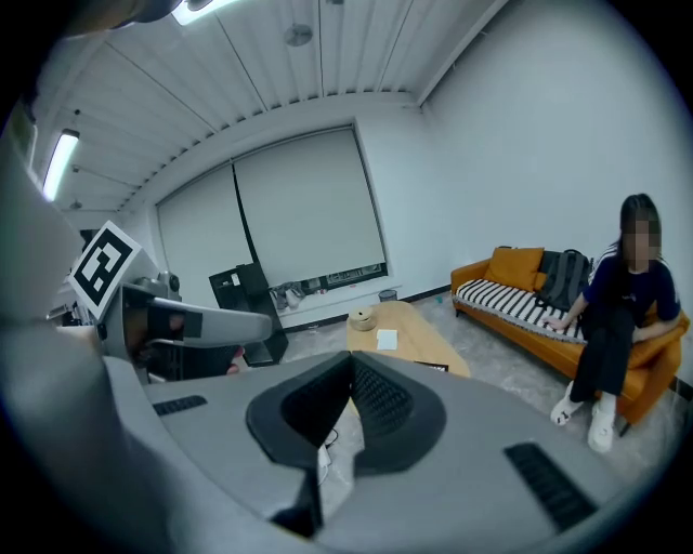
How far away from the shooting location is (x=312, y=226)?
1999mm

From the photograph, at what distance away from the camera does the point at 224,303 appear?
127.9cm

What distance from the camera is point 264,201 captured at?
1896mm

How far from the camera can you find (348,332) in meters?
1.00

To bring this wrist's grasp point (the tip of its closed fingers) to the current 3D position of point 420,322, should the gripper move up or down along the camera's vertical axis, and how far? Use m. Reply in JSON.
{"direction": "down", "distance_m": 0.244}

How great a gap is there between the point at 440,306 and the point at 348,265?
1261 mm

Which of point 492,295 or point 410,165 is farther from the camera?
point 410,165

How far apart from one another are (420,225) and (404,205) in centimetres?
32.9

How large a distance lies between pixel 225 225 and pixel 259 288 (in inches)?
47.02

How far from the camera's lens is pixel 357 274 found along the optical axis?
2289 millimetres

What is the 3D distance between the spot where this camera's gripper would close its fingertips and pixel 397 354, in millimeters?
724

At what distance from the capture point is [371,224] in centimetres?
203.9

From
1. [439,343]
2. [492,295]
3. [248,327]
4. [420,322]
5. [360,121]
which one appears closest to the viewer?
[248,327]

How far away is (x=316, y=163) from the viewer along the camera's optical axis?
1848 mm

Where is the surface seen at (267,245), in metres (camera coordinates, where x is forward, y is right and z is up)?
(2.017, -1.123, 0.375)

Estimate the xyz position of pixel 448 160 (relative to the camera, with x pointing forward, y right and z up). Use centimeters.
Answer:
(163.7, 123.0, 142.9)

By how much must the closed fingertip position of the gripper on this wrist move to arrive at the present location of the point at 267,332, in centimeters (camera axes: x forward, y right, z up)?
(1.0, -6.0, 0.5)

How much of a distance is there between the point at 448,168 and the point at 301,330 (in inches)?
112.83

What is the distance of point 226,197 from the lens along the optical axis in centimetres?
179.0

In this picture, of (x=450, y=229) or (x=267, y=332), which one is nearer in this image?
(x=267, y=332)

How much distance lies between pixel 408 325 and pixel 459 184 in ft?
6.07

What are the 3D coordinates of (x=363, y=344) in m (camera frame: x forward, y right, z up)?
(0.847, 0.063, -0.394)

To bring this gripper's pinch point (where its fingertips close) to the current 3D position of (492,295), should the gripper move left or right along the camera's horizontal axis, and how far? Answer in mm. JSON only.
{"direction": "right", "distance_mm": 1101}

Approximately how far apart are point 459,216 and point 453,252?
49.2cm

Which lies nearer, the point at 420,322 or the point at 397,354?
the point at 397,354

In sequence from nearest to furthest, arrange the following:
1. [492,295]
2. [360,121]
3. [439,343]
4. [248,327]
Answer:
[248,327] → [439,343] → [492,295] → [360,121]

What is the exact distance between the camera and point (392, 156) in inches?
68.33
